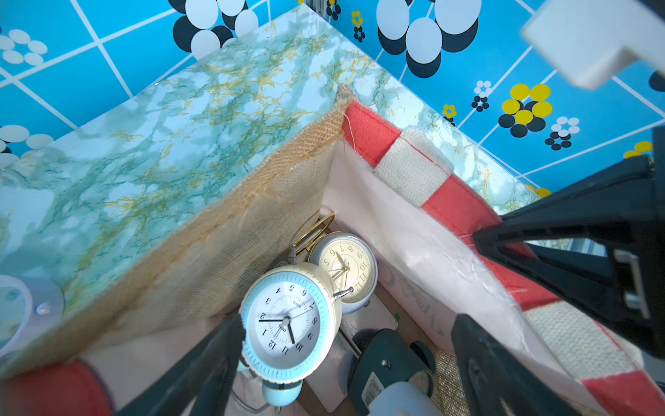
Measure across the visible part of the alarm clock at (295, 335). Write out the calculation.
Actual span ≈ 8.3 cm
Endpoints: (243, 298), (325, 356)
Span in pixels = √((325 − 243)² + (356 − 298)²) = 100 px
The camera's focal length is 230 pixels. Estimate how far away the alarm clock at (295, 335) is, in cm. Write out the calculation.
Distance from the camera = focal length × actual span / span in pixels = 230 × 8.3 / 100 = 19.1 cm
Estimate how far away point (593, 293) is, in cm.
11.1
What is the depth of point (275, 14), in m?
0.501
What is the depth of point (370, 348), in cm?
26.8
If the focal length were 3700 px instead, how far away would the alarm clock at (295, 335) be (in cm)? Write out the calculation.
Distance from the camera = focal length × actual span / span in pixels = 3700 × 8.3 / 100 = 307.1 cm
